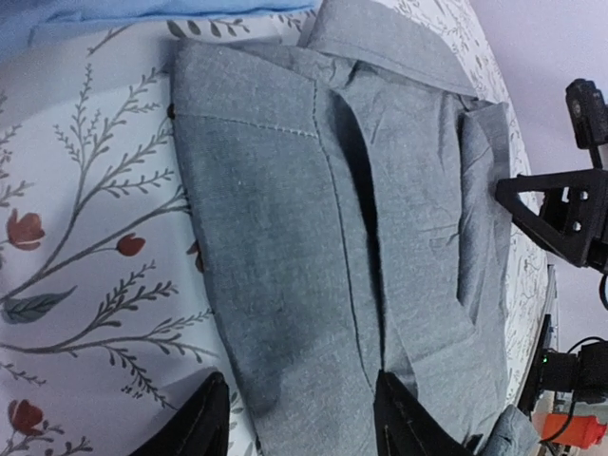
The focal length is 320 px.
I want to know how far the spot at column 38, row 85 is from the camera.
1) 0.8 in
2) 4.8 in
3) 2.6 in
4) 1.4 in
3) 2.6 in
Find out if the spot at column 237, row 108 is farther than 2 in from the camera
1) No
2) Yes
2) Yes
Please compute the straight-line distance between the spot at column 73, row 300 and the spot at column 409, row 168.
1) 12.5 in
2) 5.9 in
2) 5.9 in
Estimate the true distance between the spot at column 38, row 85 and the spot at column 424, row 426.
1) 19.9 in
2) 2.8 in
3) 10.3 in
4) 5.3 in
4) 5.3 in
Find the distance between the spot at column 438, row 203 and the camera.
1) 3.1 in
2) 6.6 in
2) 6.6 in
